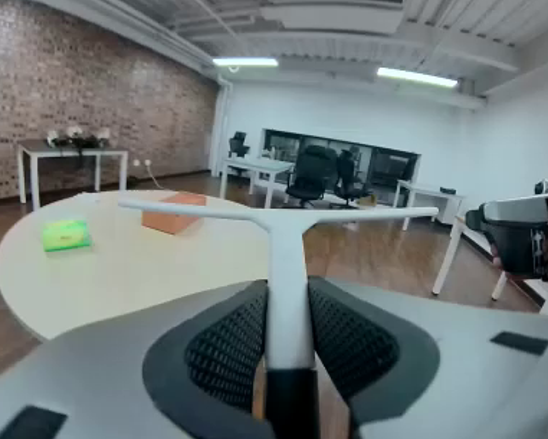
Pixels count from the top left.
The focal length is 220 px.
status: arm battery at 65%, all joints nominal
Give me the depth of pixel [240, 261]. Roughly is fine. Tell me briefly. The z-distance from the camera to pixel [240, 261] is 2 feet.
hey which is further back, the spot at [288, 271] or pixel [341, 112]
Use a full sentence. Checking the spot at [288, 271] against pixel [341, 112], the farther from the camera turns out to be pixel [341, 112].
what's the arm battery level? 65%
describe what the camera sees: A gripper holds a white T-shaped object in front of a pale table with a bright green item and an orange-brown block, in an office with desks, black chairs and a brick wall.
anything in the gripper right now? A white T-shaped object.
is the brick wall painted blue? No, it's bare brownish brick.
